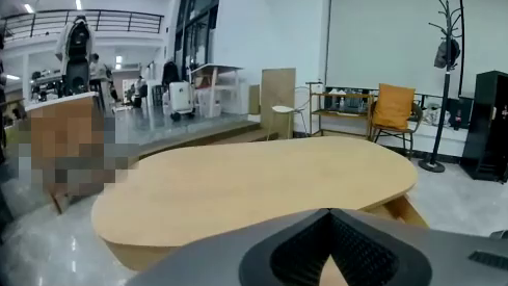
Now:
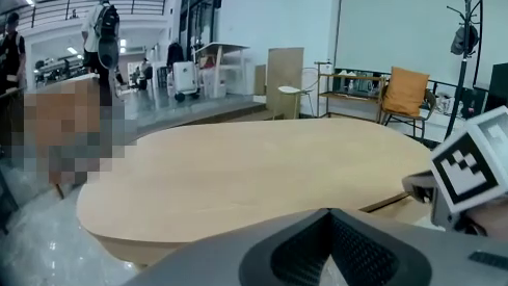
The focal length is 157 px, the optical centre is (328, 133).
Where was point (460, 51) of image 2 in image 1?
[443, 64]
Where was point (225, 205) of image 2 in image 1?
[233, 214]
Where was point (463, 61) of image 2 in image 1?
[447, 74]
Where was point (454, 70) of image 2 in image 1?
[439, 82]
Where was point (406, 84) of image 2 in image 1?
[394, 99]
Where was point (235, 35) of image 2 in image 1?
[229, 57]
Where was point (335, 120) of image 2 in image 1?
[327, 137]
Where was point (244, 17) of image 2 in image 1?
[238, 38]
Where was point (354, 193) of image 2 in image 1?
[339, 201]
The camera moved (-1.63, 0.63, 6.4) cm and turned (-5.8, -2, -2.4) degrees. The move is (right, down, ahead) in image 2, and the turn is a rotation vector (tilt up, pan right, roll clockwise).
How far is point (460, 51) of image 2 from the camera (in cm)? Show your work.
Match in image 1: (443, 64)
Lens distortion: too large to triangulate
Estimated depth ≈ 115.2 cm
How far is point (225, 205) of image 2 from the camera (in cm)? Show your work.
Match in image 1: (233, 214)
Lens distortion: too large to triangulate
Estimated depth ≈ 21.0 cm
